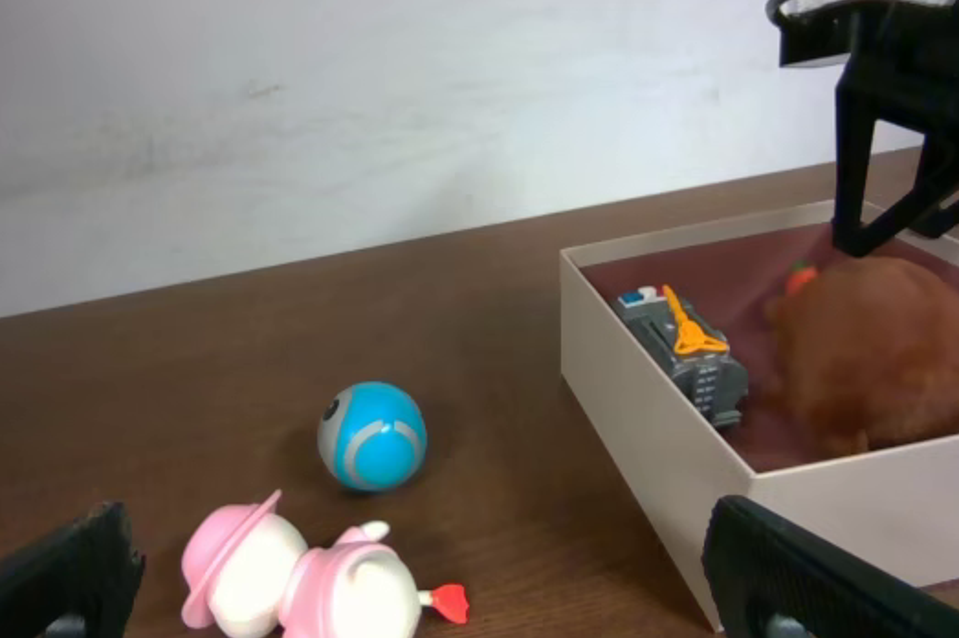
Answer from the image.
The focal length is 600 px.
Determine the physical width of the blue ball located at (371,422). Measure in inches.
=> 2.2 in
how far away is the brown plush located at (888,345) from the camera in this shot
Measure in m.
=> 0.288 m
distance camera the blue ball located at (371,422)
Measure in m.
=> 0.303 m
